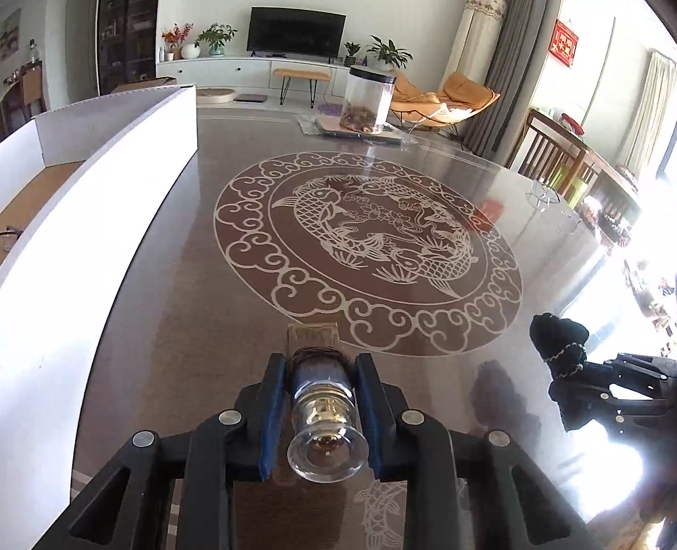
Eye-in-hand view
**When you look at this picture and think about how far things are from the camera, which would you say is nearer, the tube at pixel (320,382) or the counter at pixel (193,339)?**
tube

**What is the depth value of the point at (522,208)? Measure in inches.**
18.7

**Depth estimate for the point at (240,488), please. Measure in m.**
0.122

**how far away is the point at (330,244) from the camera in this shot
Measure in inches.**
10.7

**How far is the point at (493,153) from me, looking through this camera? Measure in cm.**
219.6

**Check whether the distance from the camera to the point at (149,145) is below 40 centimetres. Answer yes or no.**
Yes.

